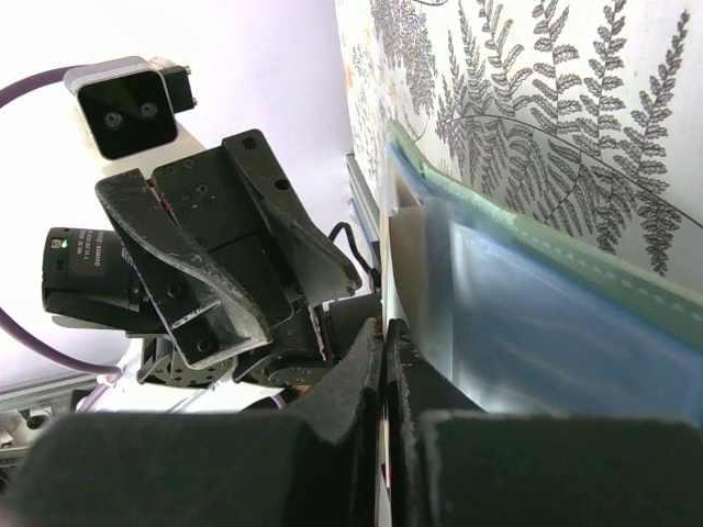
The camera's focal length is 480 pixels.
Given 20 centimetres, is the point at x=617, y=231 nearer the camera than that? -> Yes.
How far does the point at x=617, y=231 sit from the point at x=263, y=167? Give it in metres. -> My estimate is 0.187 metres.
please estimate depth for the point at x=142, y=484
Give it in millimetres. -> Roughly 32 millimetres from the viewpoint.
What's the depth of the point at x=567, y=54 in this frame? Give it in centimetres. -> The camera is 11.3 centimetres from the point at x=567, y=54.
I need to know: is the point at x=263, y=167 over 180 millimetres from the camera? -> Yes.
